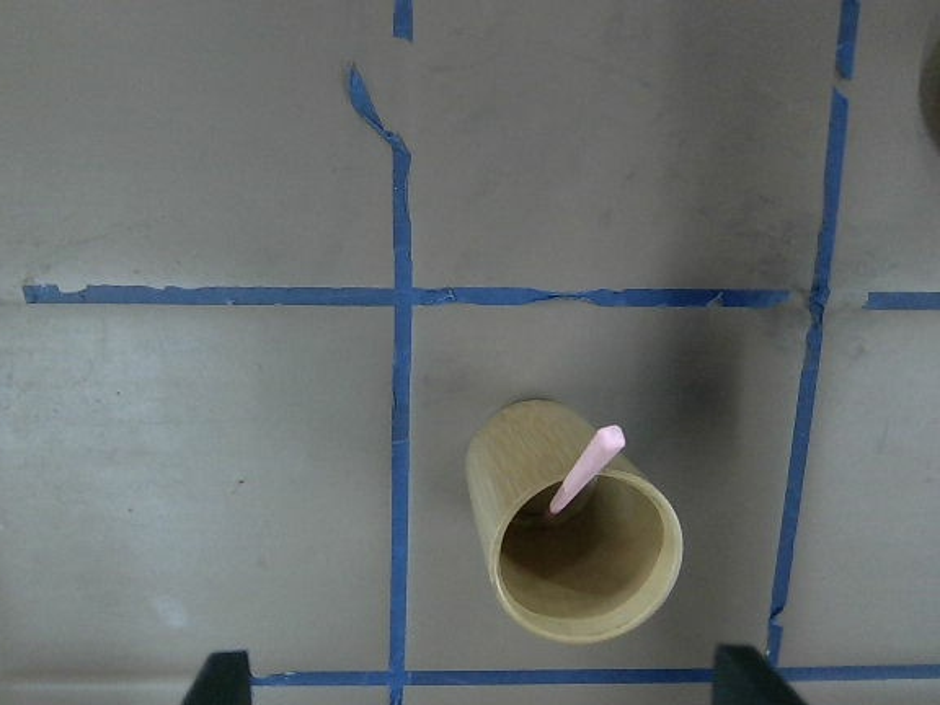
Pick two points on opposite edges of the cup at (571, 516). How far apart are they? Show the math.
Physical size ≈ 8.0 cm
Edges: (496, 591), (628, 460)
Size in the image = √((628 − 496)² + (591 − 460)²) = 186 px
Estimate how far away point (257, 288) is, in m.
0.42
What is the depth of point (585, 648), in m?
0.47
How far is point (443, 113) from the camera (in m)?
0.40
